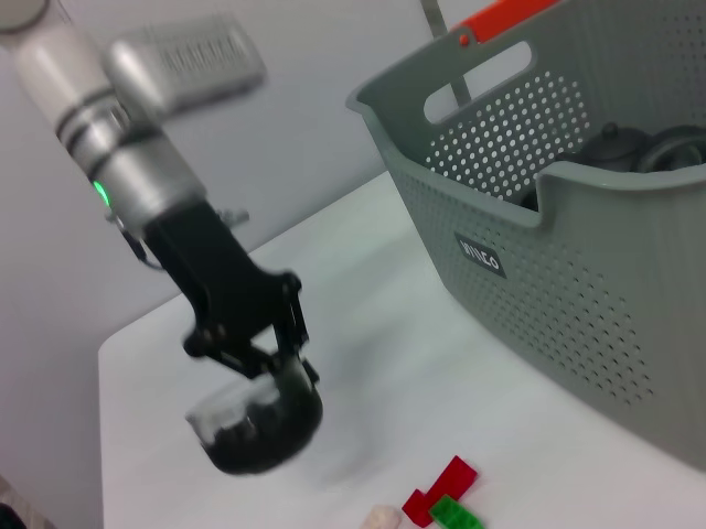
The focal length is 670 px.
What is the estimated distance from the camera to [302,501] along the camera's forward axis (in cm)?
47.4

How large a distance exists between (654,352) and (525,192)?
13.07 inches

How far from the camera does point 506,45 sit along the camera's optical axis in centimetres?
58.3

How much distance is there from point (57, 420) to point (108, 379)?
17.9cm

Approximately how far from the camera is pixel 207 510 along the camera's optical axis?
1.675 ft

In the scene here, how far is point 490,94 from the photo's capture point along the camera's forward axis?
59.4 centimetres

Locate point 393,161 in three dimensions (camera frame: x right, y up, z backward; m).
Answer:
(0.024, 0.077, -0.482)

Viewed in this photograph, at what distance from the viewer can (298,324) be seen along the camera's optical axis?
1.409 feet

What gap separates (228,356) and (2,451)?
0.63 metres

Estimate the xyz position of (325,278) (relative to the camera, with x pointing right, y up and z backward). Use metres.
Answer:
(-0.037, -0.011, -0.726)

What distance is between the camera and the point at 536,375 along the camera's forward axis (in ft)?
1.55

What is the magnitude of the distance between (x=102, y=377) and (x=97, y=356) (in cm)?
10.3

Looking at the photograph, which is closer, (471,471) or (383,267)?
(471,471)

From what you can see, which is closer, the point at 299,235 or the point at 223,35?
the point at 223,35

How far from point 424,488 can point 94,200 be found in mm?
542

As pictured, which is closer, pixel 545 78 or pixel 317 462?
pixel 317 462

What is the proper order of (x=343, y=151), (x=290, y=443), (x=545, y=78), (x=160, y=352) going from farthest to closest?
(x=343, y=151) > (x=160, y=352) > (x=545, y=78) > (x=290, y=443)

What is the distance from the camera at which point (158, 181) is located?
0.40 m

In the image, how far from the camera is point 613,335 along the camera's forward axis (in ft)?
1.13

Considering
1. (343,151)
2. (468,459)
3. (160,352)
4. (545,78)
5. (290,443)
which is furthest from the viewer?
(343,151)

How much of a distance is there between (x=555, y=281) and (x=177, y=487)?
360 millimetres

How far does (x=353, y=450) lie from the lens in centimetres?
49.3

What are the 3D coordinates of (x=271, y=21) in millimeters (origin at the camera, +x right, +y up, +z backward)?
(-102, 287, -783)
